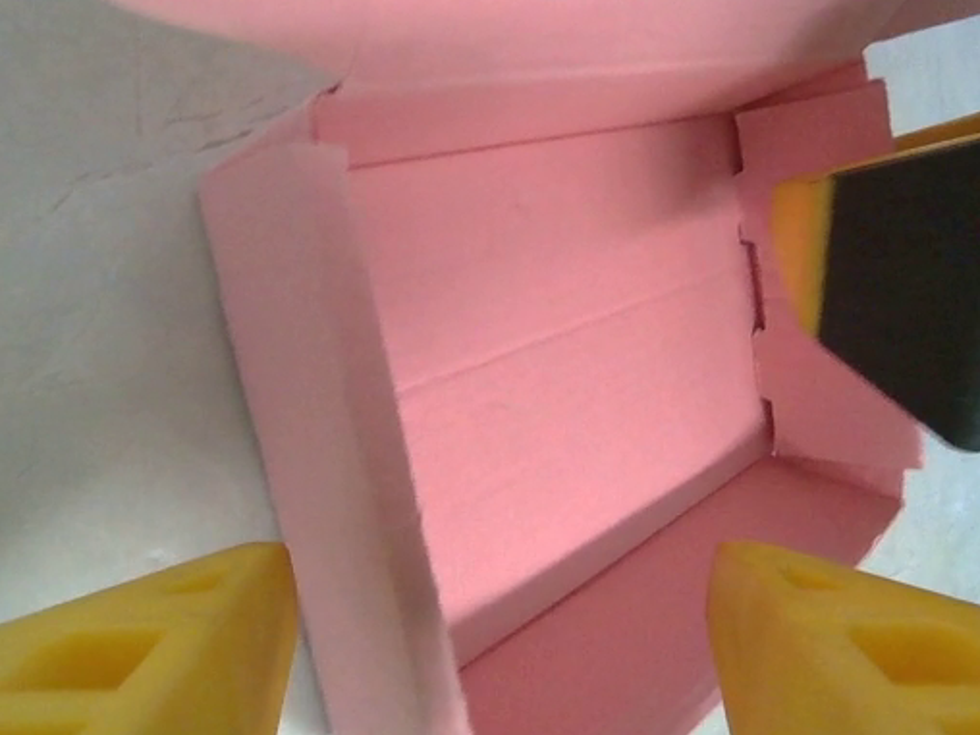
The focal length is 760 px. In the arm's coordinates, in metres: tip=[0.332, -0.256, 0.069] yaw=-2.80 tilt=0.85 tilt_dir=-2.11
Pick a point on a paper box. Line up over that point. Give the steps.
Paper box: pixel (585, 39)
Going straight down, the gripper lands at: (309, 514)
Error right in the image ~ 0.019 m
Error up in the image ~ 0.074 m
Image right, in the arm's axes = (cos(yaw), sin(yaw)) = (cos(-2.80), sin(-2.80)) = (-0.942, -0.335)
Image up, in the arm's axes = (-sin(yaw), cos(yaw)) = (0.335, -0.942)
Move = error right * image right + error up * image up = 0.019 * (-0.942, -0.335) + 0.074 * (0.335, -0.942) = (0.007, -0.076) m
Target = tip + move = (0.332, -0.256) + (0.007, -0.076) = (0.339, -0.332) m
Distance to move = sqrt(0.007**2 + (-0.076)**2) = 0.076 m
Lined up before moving (within 0.02 m)? 0.076 >= 0.02, so no
